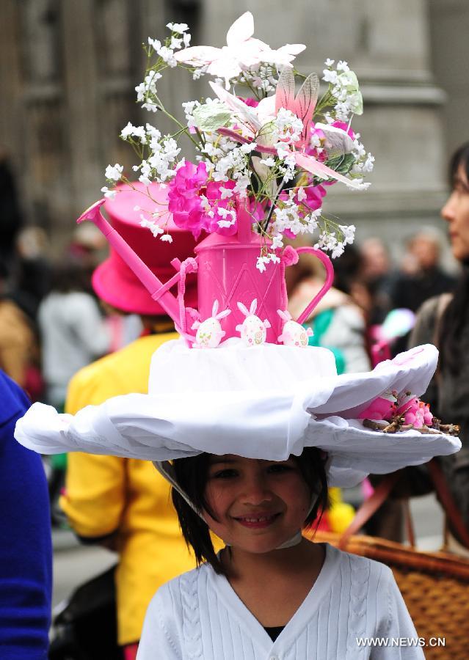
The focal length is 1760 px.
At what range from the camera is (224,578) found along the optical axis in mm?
3863

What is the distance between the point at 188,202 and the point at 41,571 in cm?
107

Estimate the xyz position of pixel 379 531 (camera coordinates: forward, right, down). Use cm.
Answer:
(853, 70, 98)

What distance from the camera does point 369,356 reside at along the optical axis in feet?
26.5

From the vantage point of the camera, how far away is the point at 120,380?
213 inches

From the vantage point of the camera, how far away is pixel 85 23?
25.0m

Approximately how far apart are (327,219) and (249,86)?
13.5 inches

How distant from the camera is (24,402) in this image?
440cm

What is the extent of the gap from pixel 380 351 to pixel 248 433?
3.24 m

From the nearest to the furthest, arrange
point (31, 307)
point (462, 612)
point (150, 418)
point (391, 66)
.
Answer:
1. point (150, 418)
2. point (462, 612)
3. point (31, 307)
4. point (391, 66)

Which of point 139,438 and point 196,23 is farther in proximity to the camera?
point 196,23

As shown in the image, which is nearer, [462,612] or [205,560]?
[205,560]

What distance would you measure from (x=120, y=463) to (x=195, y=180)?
1.93 m

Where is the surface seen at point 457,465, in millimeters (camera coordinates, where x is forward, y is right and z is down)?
(5679, 719, 436)

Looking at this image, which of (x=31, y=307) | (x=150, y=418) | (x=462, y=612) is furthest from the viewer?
(x=31, y=307)

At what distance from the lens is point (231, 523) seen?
3769mm

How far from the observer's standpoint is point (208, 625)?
12.3 feet

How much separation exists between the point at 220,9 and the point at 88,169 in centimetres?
516

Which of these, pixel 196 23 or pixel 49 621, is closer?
pixel 49 621

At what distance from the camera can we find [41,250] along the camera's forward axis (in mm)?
18918

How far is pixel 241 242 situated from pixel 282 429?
0.58m

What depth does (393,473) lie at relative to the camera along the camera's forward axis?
5.81 metres

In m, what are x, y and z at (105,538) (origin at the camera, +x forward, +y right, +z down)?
(5.56, -0.41, 0.66)
